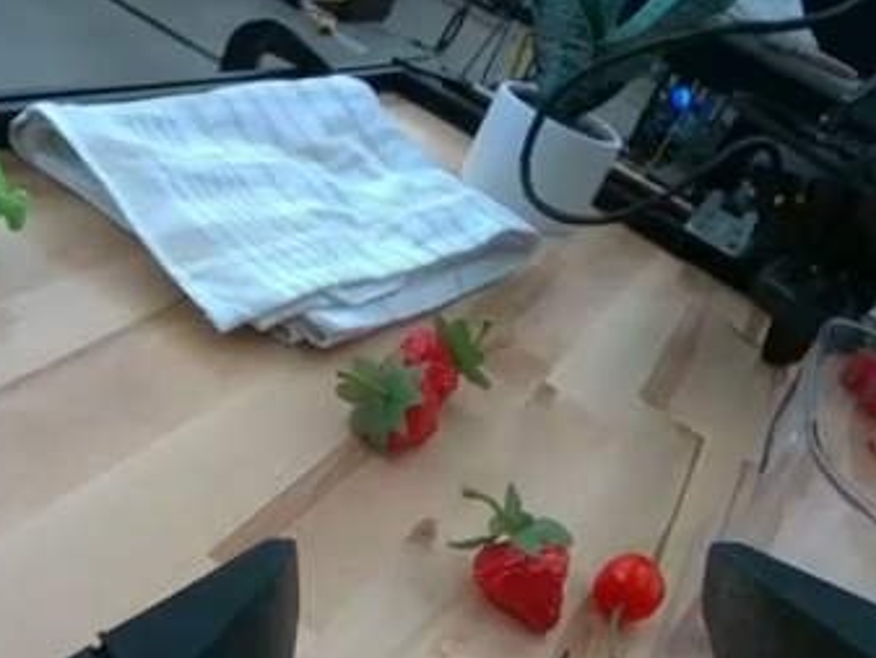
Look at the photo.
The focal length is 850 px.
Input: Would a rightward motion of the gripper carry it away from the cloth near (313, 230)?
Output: yes
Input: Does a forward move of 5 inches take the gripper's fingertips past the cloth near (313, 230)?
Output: no
